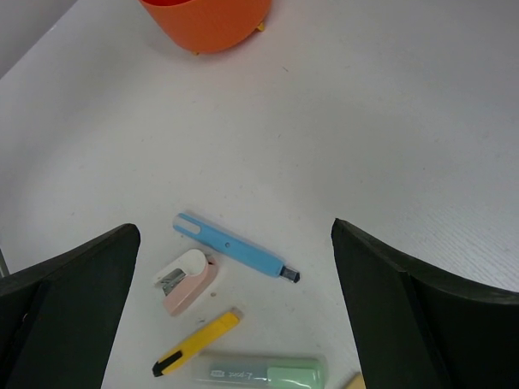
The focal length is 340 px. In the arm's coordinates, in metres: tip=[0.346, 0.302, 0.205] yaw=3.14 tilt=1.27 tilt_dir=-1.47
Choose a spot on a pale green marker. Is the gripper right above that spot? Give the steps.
Pale green marker: pixel (211, 368)
Spot straight below the gripper: (306, 276)
Offset right in the picture: about -0.093 m
Offset up in the picture: about -0.077 m
Picture right, in the arm's axes = (cos(yaw), sin(yaw)) = (cos(3.14), sin(3.14)) = (-1.000, 0.002)
Picture up, in the arm's axes = (-sin(yaw), cos(yaw)) = (-0.002, -1.000)
Move = offset right * picture right + offset up * picture up = -0.093 * (-1.000, 0.002) + (-0.077) * (-0.002, -1.000) = (0.093, 0.077) m
Goal = tip + move = (0.346, 0.302) + (0.093, 0.077) = (0.439, 0.379) m
Distance to move = sqrt(0.093^2 + 0.077^2) = 0.121 m
Lined up (within 0.02 m)? 0.121 >= 0.02, so no
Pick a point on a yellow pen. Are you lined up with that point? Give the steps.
Yellow pen: pixel (177, 356)
Spot straight below the gripper: (306, 276)
Offset right in the picture: about -0.124 m
Offset up in the picture: about -0.067 m
Picture right, in the arm's axes = (cos(yaw), sin(yaw)) = (cos(3.14), sin(3.14)) = (-1.000, 0.002)
Picture up, in the arm's axes = (-sin(yaw), cos(yaw)) = (-0.002, -1.000)
Move = offset right * picture right + offset up * picture up = -0.124 * (-1.000, 0.002) + (-0.067) * (-0.002, -1.000) = (0.124, 0.067) m
Goal = tip + move = (0.346, 0.302) + (0.124, 0.067) = (0.470, 0.369) m
Distance to move = sqrt(0.124^2 + 0.067^2) = 0.141 m
Lined up (within 0.02 m)? 0.141 >= 0.02, so no
